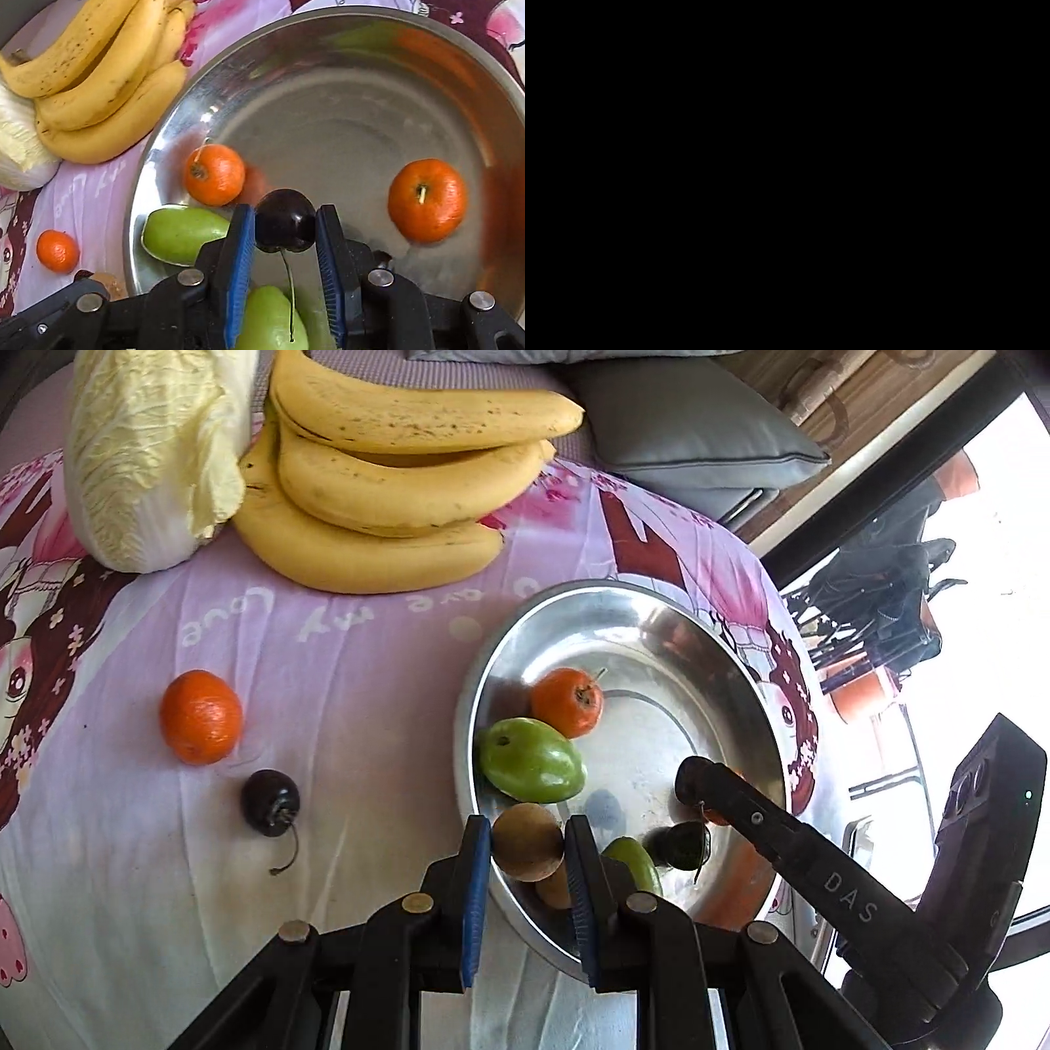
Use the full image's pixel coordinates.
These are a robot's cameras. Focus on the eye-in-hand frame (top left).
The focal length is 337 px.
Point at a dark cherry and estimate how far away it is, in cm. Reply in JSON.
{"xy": [286, 220], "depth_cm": 11.7}
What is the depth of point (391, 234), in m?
0.152
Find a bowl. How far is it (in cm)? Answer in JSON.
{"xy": [345, 13], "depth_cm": 18.2}
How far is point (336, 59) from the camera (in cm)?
20.0
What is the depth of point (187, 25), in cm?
31.5
